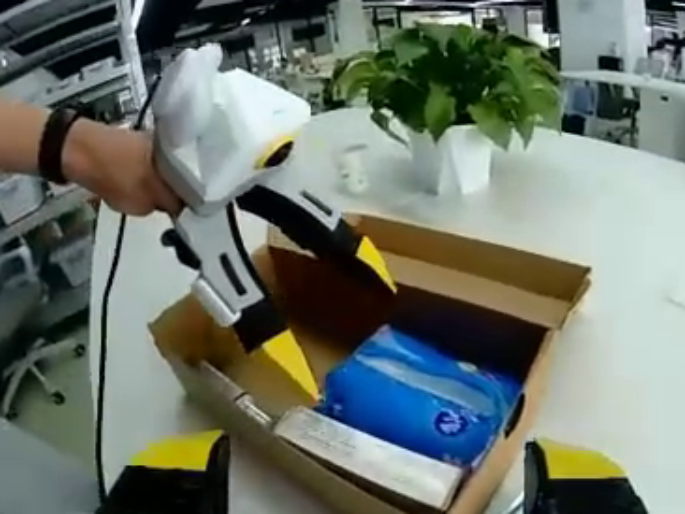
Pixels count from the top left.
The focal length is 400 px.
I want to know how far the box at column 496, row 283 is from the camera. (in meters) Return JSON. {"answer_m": 0.399}
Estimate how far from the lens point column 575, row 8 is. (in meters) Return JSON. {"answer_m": 3.822}
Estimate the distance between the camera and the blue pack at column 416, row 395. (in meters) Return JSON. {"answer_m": 0.237}
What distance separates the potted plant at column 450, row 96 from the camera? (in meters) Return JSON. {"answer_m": 0.546}
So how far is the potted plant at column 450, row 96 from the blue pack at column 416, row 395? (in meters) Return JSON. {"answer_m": 0.468}
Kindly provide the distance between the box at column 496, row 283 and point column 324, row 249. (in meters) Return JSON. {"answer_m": 0.220}
